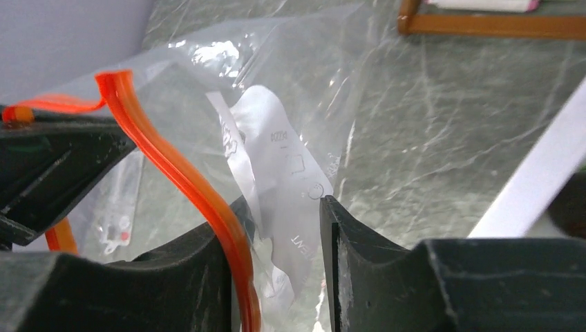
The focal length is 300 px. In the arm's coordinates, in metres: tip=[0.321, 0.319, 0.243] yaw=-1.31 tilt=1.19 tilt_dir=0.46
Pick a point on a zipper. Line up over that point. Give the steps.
Zipper: pixel (173, 167)
Spot straight below the gripper: (286, 202)
Error right in the image ~ -0.007 m
Error up in the image ~ 0.003 m
Image right, in the arm's axes = (cos(yaw), sin(yaw)) = (cos(-1.31), sin(-1.31)) = (0.258, -0.966)
Image up, in the arm's axes = (-sin(yaw), cos(yaw)) = (0.966, 0.258)
Move = error right * image right + error up * image up = -0.007 * (0.258, -0.966) + 0.003 * (0.966, 0.258) = (0.001, 0.008) m
New position = tip + move = (0.321, 0.319) + (0.001, 0.008) = (0.322, 0.327) m
Length of the move = sqrt(0.001**2 + 0.008**2) = 0.008 m
Lined up before moving (within 0.02 m)? 0.008 < 0.02, so yes
